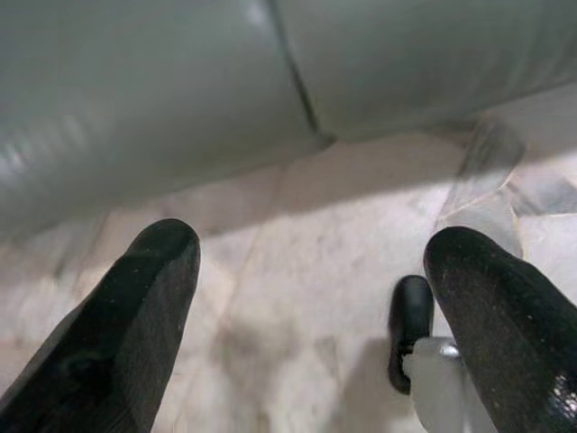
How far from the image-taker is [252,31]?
0.975ft

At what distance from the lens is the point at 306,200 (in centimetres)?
72.2

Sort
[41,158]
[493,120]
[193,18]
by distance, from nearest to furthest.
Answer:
[193,18] < [41,158] < [493,120]

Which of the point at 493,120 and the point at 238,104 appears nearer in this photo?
the point at 238,104

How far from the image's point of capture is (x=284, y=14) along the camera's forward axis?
295 mm

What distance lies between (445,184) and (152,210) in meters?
0.602

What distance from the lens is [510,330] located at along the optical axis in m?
0.068

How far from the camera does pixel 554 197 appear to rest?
2.073 ft

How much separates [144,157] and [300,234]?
402 millimetres

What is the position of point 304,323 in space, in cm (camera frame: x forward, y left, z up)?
(69.6, -2.3, -20.5)

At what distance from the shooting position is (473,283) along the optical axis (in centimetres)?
8.2

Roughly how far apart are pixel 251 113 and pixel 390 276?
450 mm

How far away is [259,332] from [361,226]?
28.3 cm

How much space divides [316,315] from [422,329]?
0.188m

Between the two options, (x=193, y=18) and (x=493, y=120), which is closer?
(x=193, y=18)

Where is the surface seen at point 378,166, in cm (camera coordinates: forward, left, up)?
(70.1, -16.4, 9.2)

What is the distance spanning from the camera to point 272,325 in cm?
70.8

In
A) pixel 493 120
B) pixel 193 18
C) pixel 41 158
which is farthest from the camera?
pixel 493 120

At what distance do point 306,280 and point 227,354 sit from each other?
0.705 feet

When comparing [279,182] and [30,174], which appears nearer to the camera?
[30,174]

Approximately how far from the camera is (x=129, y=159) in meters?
0.358

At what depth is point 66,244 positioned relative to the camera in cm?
87.0

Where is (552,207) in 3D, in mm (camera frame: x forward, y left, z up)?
(631, -447, 14)
